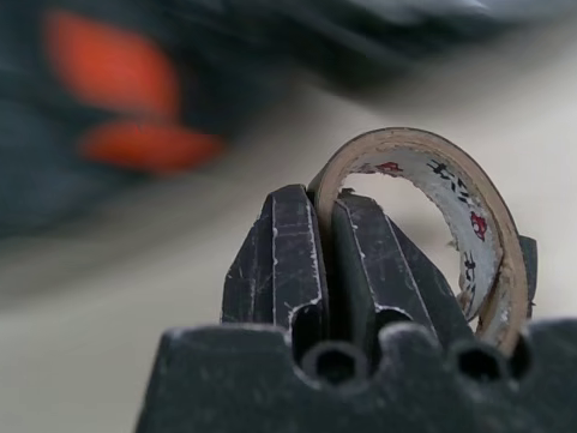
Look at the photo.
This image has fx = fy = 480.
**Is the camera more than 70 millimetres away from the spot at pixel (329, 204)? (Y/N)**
Y

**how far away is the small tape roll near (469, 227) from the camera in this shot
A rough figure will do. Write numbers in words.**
one hundred sixteen millimetres

